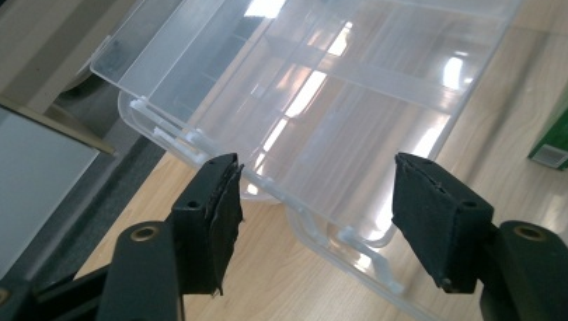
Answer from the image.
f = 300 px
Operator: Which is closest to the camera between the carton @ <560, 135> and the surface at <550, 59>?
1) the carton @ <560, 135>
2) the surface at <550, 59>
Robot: 1
